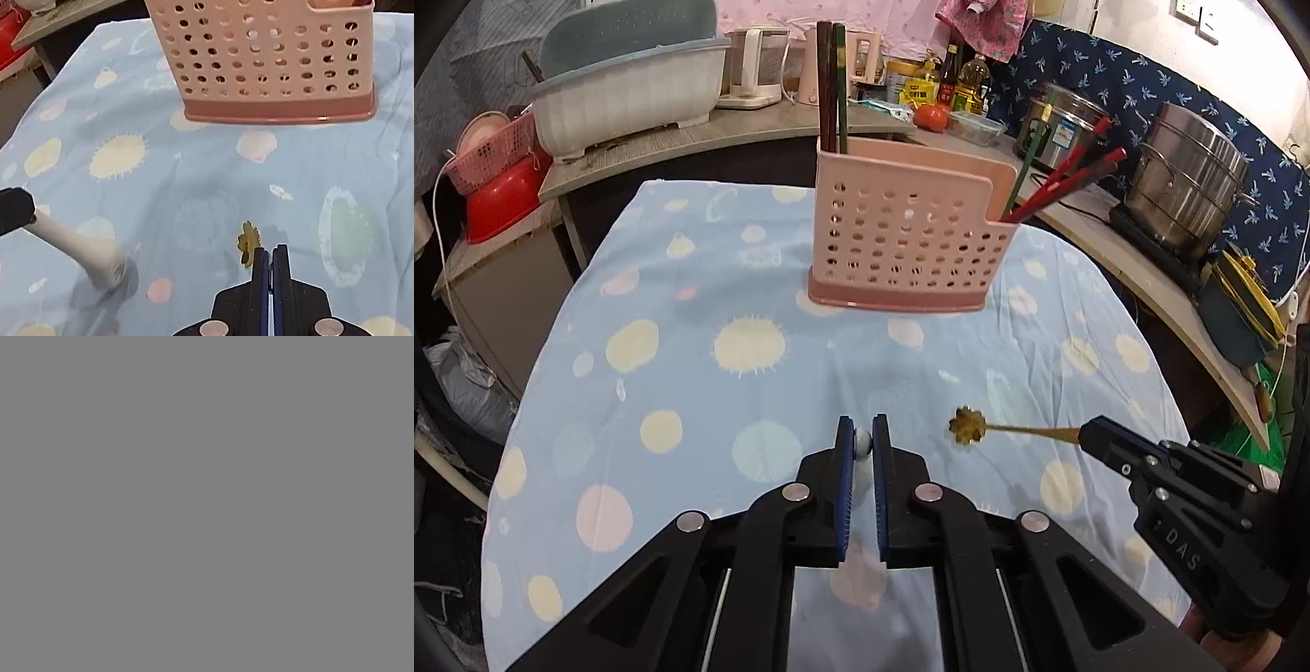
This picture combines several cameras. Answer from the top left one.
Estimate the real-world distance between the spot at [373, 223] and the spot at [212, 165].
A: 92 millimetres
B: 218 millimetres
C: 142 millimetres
C
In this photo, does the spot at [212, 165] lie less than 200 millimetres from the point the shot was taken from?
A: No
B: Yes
A
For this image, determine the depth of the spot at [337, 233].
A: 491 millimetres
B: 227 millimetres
B
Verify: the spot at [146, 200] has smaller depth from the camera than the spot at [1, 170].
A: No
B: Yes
B
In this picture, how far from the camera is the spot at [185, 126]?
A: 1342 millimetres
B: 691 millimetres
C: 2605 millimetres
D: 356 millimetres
D
